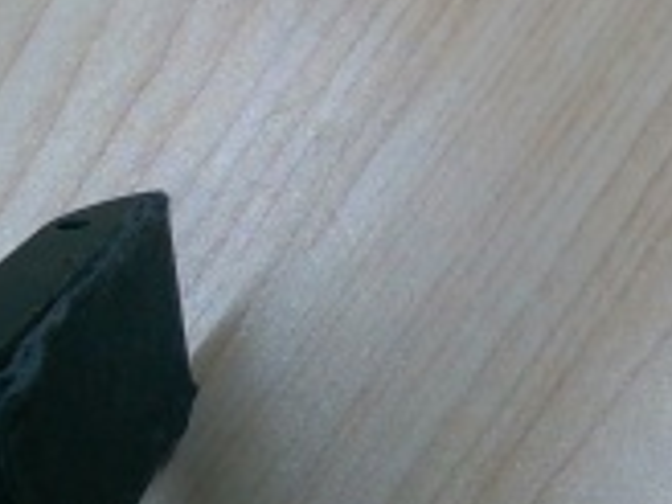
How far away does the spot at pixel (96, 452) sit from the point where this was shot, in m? about 0.075m
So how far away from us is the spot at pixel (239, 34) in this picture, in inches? about 4.9in
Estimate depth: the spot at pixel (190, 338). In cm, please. about 10.7cm
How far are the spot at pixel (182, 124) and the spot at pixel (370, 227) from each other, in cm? about 2.9cm
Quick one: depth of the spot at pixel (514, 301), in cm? about 10.3cm
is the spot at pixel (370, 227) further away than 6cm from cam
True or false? true
